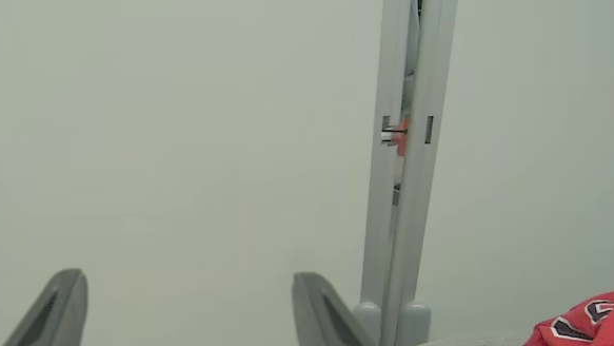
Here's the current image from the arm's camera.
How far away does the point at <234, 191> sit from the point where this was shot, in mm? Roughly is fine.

Roughly 707 mm.

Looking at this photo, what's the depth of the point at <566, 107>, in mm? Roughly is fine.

The depth is 736 mm.

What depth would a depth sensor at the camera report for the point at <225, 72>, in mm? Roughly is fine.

About 669 mm.

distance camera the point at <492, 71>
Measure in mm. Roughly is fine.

715 mm.

